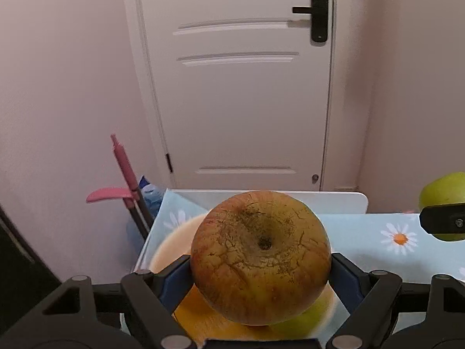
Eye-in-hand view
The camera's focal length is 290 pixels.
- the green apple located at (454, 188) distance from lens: 6.4 in
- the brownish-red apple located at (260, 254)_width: 2.5 in
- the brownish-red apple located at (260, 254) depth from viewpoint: 4.8 in
